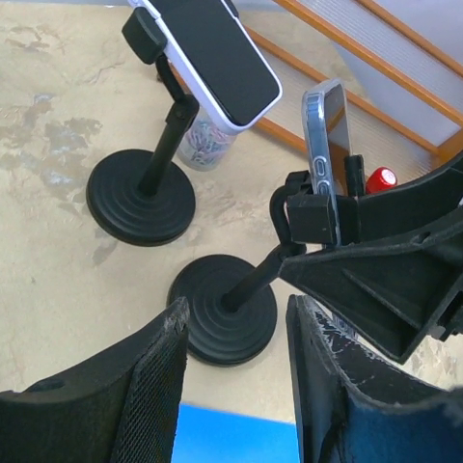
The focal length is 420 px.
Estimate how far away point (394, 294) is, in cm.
20.6
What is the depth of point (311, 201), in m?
0.206
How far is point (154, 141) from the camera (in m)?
0.485
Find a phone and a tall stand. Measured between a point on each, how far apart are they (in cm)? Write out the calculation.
Phone: at (323, 98), depth: about 19.7 cm
Tall stand: at (141, 202), depth: about 42.2 cm
Gap across the image: about 15.9 cm
Depth gap = 42.2 - 19.7 = 22.5 cm
Distance = sqrt(gap across the image^2 + depth gap^2) = sqrt(15.9^2 + 22.5^2) = 27.6 cm
